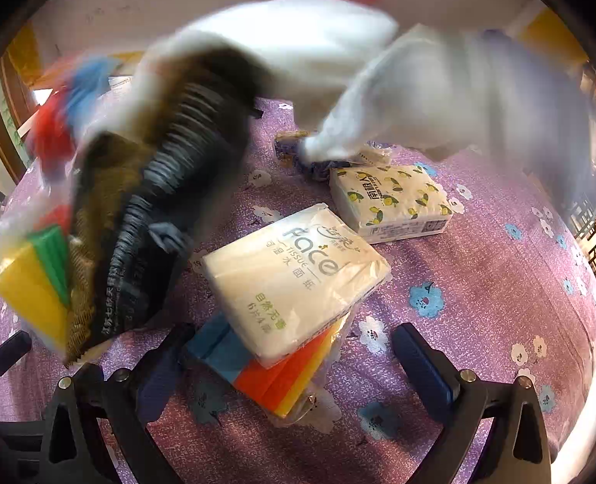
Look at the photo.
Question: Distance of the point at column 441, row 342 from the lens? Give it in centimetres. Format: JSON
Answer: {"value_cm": 10.4}

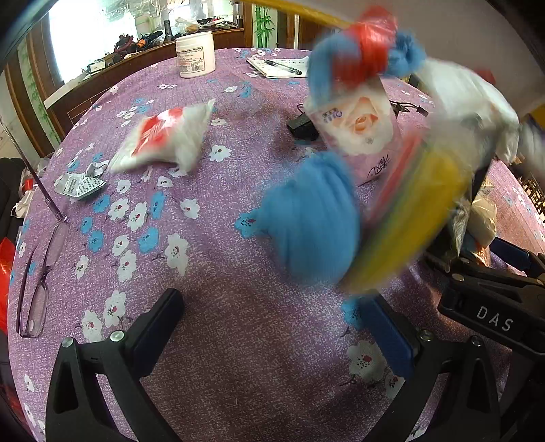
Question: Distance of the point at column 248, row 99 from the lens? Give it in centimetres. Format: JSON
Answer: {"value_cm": 25.1}

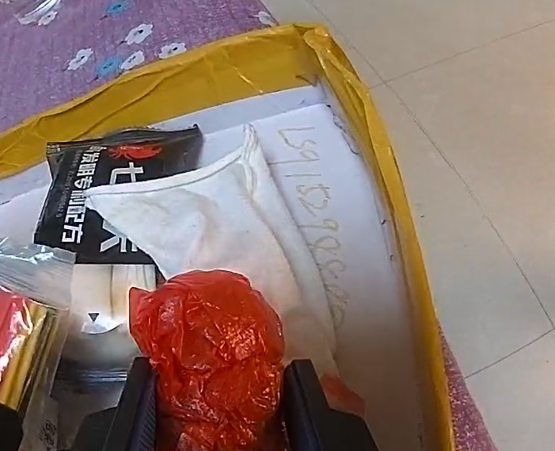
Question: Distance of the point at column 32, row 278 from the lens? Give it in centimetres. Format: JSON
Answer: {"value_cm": 14.7}

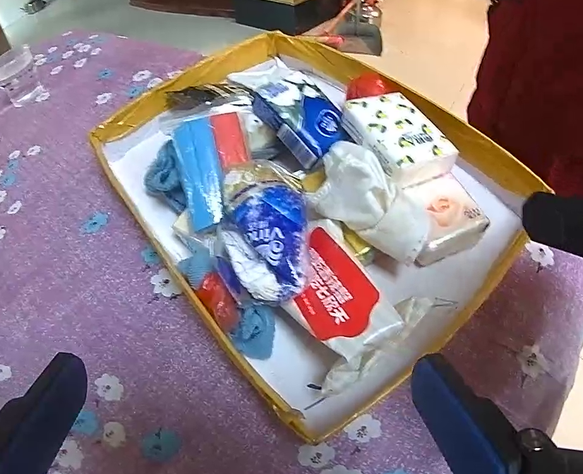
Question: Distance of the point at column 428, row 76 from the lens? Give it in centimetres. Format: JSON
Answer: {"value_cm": 177.3}

